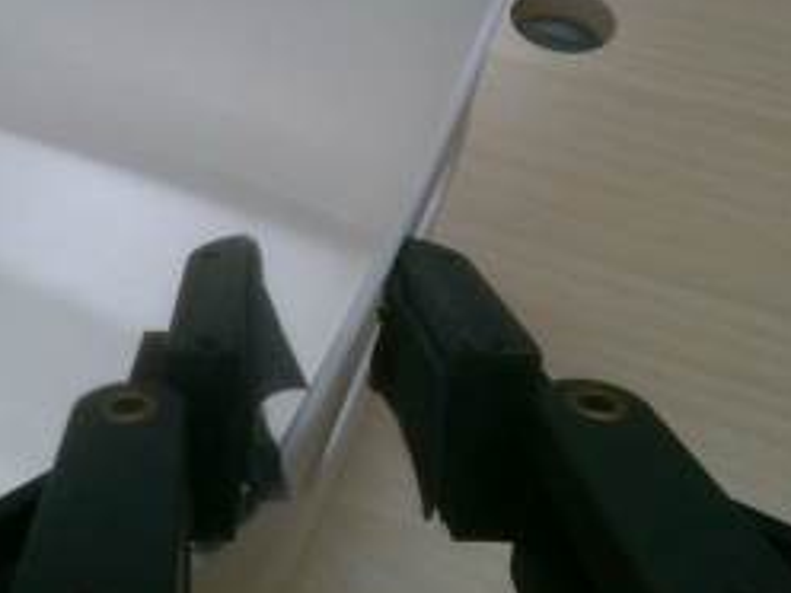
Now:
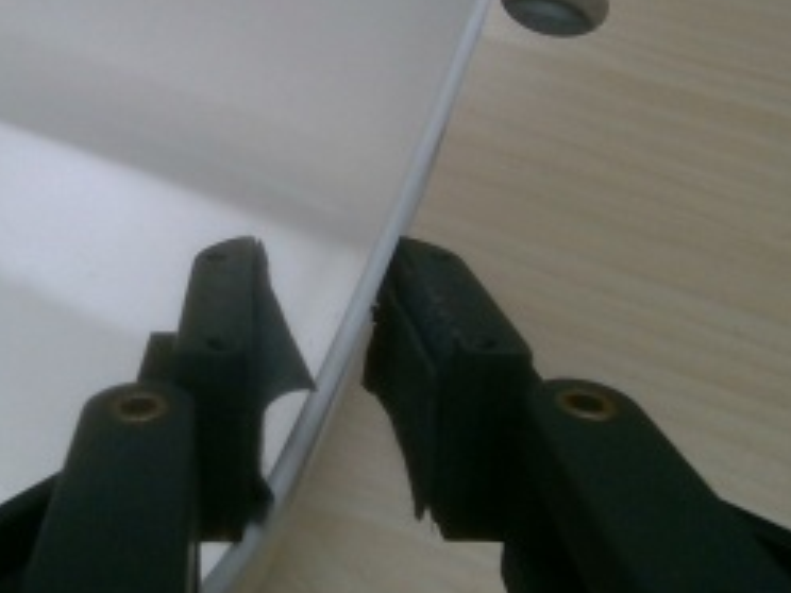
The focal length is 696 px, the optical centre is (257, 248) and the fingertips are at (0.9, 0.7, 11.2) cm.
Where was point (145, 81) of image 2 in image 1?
[171, 95]
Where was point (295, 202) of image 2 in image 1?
[307, 210]
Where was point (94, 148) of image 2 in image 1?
[121, 162]
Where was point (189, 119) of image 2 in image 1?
[214, 132]
